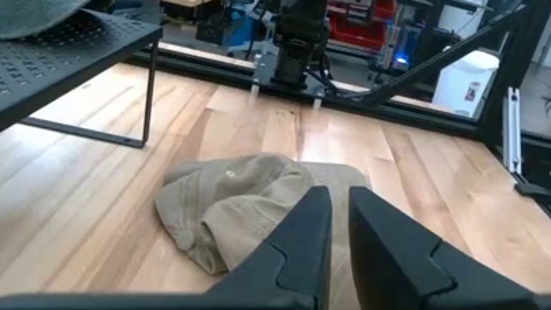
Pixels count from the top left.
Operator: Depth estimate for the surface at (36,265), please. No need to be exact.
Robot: Around 316 mm.
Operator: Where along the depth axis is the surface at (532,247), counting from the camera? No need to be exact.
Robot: Around 476 mm.
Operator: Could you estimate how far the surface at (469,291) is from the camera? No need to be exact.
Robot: Around 58 mm.
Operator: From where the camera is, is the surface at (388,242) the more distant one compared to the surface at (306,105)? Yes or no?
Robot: No.
